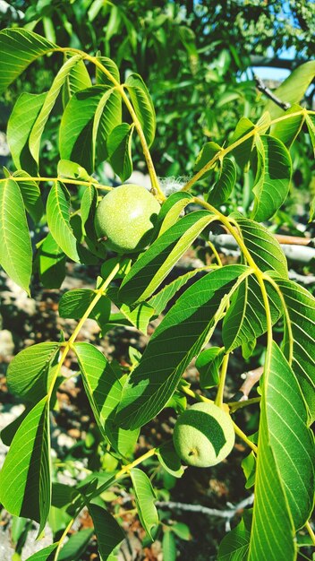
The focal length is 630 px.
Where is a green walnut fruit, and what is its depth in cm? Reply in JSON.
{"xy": [126, 218], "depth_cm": 38.7}
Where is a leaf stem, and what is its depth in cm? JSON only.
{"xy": [131, 114], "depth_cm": 43.2}
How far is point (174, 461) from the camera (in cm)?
41.7
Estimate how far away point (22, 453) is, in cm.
34.4
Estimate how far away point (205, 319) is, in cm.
31.7
